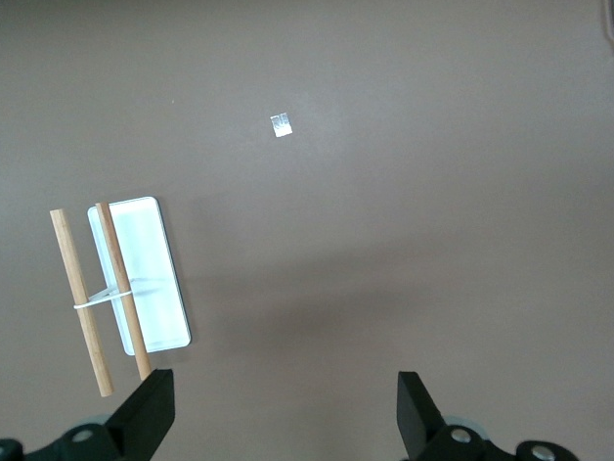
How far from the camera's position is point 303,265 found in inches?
22.96

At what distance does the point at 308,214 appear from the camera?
22.56 inches

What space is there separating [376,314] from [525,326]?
0.238 meters

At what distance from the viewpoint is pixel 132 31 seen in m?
0.543

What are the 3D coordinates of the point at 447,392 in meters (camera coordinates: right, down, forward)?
(0.228, 0.264, 0.607)

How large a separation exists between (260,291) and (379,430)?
0.306m

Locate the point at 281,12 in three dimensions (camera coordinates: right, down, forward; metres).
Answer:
(-0.037, -0.308, 0.536)

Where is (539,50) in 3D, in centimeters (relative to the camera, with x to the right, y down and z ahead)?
(33.2, -25.7, 53.7)

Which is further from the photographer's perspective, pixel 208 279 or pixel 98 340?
pixel 208 279

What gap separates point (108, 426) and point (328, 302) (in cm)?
48.9

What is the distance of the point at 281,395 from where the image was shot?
61.2 cm

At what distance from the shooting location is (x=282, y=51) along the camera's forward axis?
54.3 centimetres

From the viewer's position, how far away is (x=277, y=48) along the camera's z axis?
543 mm

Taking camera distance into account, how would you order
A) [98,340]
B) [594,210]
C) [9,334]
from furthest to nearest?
[9,334], [594,210], [98,340]

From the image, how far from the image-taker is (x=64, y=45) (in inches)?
21.53

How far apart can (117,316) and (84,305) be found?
148 mm

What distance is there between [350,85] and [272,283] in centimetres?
31.6

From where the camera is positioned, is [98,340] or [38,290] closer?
[98,340]

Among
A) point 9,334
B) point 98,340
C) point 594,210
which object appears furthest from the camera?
point 9,334

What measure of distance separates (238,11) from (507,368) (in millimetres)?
682

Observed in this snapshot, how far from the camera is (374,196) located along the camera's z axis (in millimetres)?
568

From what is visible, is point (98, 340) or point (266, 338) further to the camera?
point (266, 338)

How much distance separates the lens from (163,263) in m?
0.584
